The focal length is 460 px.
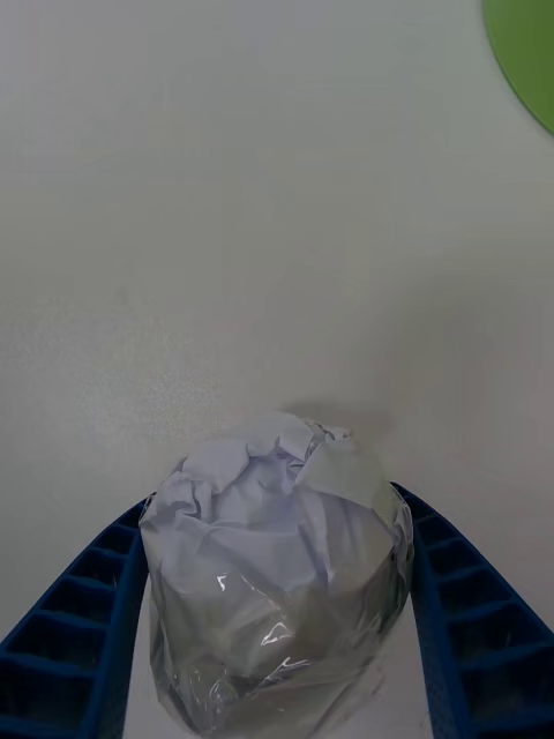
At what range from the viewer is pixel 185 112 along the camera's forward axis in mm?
164

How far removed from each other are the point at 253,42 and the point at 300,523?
0.17m

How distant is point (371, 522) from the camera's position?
3.81 inches

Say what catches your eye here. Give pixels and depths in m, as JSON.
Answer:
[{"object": "trash", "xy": [278, 566], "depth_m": 0.089}, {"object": "green bin", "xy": [525, 52], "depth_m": 0.154}, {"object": "white table", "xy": [231, 232], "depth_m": 0.162}]

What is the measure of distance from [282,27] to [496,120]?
0.283 feet

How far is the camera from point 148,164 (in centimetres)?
16.3

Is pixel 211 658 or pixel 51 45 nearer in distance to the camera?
pixel 211 658

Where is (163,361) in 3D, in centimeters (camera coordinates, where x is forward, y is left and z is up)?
(15.9, 3.8, 0.4)

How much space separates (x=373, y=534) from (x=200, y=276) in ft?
0.35

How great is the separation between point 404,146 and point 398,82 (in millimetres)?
24

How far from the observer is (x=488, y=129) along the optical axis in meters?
0.16

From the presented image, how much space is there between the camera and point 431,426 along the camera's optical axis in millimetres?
159

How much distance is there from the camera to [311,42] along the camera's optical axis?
0.543ft

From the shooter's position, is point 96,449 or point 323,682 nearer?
point 323,682

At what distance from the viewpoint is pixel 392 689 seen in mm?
154

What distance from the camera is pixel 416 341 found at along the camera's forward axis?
0.526ft

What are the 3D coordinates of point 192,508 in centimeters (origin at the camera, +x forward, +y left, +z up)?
(10.0, 1.8, -3.0)
